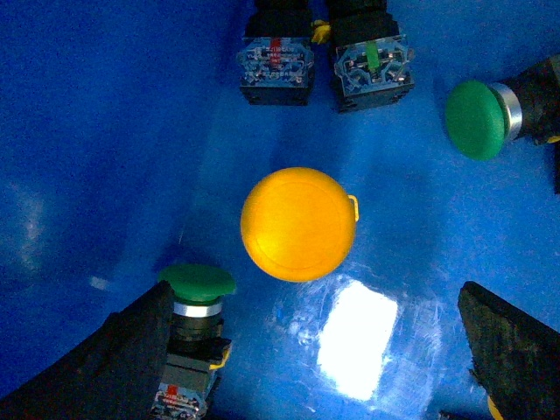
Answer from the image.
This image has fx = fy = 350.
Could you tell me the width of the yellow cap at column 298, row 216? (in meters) Maybe 0.03m.
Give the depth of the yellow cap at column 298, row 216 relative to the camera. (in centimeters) Estimated at 10cm.
